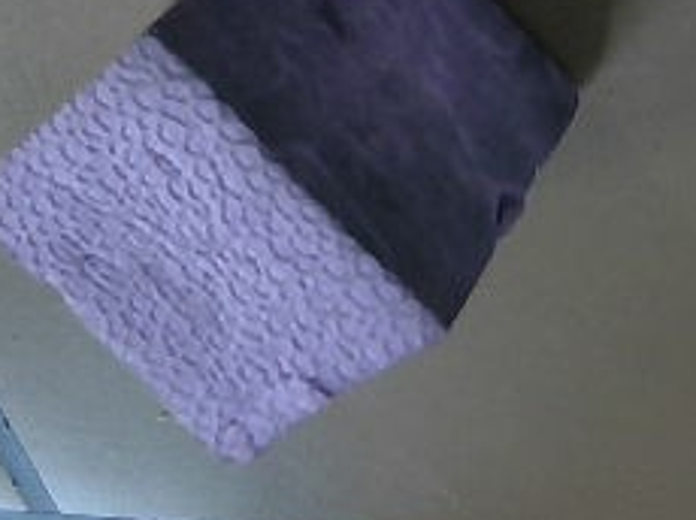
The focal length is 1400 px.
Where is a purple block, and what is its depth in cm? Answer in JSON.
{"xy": [270, 204], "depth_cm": 17.6}
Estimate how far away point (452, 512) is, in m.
0.307
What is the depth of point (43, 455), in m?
0.345
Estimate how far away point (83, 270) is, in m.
0.189
